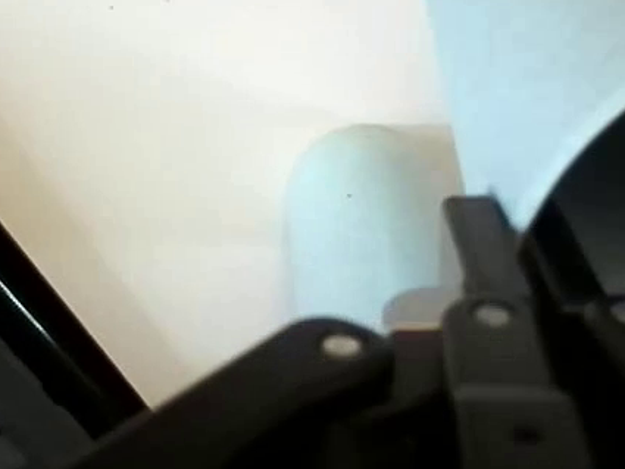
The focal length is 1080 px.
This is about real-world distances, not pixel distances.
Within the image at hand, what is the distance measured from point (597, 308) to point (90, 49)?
0.27m

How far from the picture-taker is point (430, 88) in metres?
0.41

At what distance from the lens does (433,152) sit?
1.382 feet

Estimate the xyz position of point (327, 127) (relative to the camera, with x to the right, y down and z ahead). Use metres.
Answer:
(0.005, -0.041, 0.405)

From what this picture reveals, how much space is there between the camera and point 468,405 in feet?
0.34

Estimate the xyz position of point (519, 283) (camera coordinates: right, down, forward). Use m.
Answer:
(0.026, 0.006, 0.137)

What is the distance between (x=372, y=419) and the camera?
122 millimetres

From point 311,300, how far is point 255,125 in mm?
72

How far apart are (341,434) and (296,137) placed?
291mm

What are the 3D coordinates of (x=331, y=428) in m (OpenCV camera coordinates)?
(0.002, 0.020, 0.116)

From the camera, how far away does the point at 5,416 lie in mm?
411

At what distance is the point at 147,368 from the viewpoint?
45.6 cm

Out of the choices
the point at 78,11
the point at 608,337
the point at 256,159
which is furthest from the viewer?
the point at 256,159

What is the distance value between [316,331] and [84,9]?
262 millimetres

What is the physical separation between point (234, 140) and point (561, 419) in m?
0.31

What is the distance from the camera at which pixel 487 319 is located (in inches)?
5.03

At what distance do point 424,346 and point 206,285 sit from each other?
0.31 m

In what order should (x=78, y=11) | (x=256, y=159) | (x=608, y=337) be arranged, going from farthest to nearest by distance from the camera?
1. (x=256, y=159)
2. (x=78, y=11)
3. (x=608, y=337)

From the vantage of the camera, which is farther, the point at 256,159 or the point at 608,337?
the point at 256,159

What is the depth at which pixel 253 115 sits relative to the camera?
15.57 inches

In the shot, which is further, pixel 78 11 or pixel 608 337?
pixel 78 11

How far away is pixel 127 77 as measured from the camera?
1.234 ft
